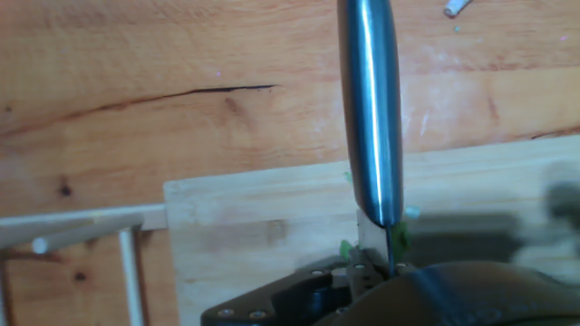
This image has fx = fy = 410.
Is the surface at 236,138 more distant from the camera than 0.2m?
Answer: Yes.
From the camera, how far is the surface at 536,171, in m? Digits only.
Answer: 0.256
How much distance separates the camera from the surface at 497,130, in m? Digits only.
Answer: 0.277
Quick one: depth of the surface at 84,43, in m? Digits only.
Answer: 0.336
how far the surface at 486,213 from the surface at 536,171
Report lengths in m. Digits only.
Answer: 0.039
Distance from camera: which is greater, the surface at 486,213 or the surface at 210,166?
Answer: surface at 210,166
